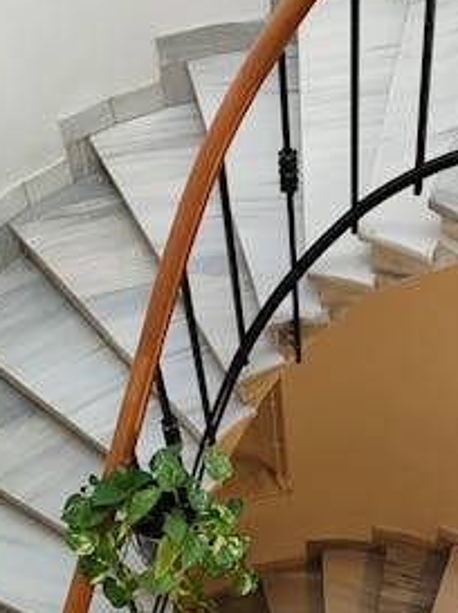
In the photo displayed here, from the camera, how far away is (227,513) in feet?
8.33

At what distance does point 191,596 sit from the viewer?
111 inches

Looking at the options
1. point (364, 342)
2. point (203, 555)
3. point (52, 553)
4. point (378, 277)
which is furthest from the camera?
point (364, 342)

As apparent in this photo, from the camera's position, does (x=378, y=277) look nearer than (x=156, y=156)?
Yes

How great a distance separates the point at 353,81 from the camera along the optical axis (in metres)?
3.03

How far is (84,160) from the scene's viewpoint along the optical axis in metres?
4.63

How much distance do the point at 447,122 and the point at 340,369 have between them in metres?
2.27

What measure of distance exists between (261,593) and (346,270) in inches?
134

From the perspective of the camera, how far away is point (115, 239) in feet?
14.4

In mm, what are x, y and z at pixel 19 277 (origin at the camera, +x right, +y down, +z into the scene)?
(-825, -116, 4532)

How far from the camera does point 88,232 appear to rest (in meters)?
4.43

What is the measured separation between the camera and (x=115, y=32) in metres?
4.46

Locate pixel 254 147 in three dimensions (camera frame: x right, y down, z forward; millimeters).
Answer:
(92, -570, 4118)

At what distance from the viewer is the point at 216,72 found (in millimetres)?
4554

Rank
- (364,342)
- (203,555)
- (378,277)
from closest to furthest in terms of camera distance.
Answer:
(203,555), (378,277), (364,342)

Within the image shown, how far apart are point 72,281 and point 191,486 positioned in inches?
72.1

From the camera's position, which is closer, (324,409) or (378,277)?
(378,277)

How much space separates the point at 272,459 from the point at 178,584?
10.8 feet

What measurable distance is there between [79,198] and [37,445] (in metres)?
1.03

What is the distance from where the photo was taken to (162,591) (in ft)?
8.39

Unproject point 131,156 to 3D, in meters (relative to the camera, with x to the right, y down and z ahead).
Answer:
(-0.38, -0.59, 4.53)

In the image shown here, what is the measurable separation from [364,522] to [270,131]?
2.76 meters
